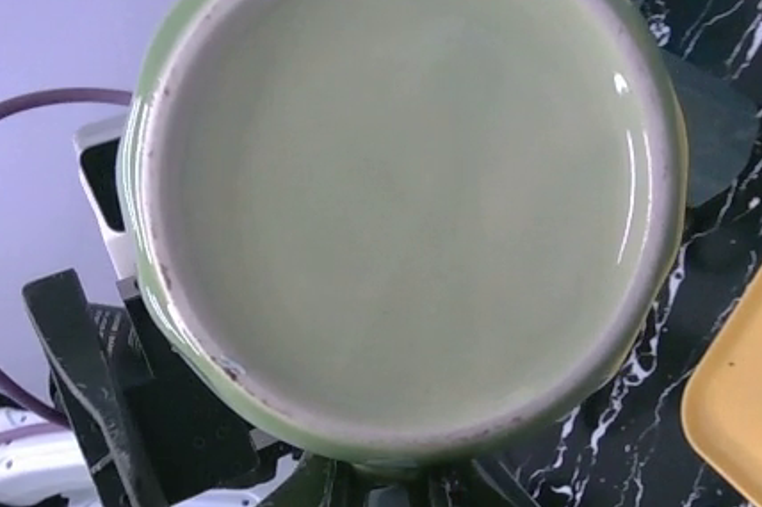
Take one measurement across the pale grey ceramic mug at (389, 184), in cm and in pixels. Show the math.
Real size ~ 7.5 cm
Opposite edges: (121, 184), (684, 184)
Apparent size = 684 - 121 = 563 px
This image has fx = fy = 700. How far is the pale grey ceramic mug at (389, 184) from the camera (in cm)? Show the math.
Depth = focal length * real size / apparent size = 700 * 7.5 / 563 = 9.3 cm
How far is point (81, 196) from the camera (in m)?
0.703
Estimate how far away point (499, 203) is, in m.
0.093
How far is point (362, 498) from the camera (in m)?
0.115
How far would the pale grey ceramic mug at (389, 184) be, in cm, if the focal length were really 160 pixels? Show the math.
Depth = focal length * real size / apparent size = 160 * 7.5 / 563 = 2.1 cm
